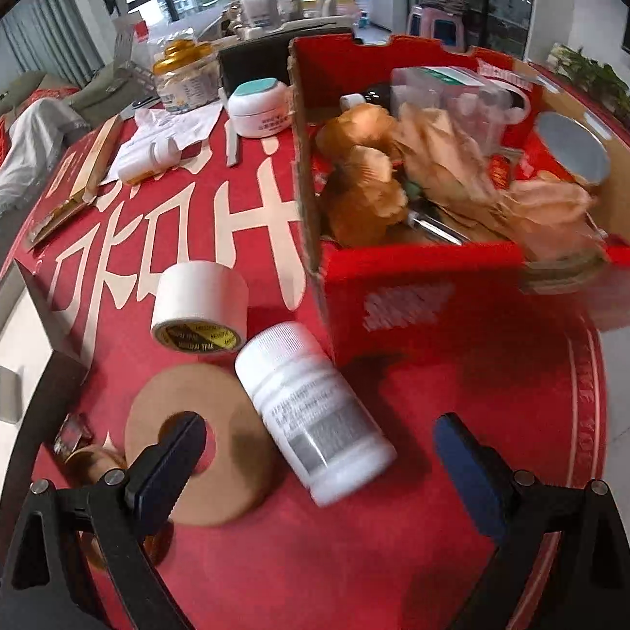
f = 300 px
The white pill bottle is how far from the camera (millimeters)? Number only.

103

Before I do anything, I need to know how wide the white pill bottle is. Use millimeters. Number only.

35

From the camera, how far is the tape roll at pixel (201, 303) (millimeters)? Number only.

120

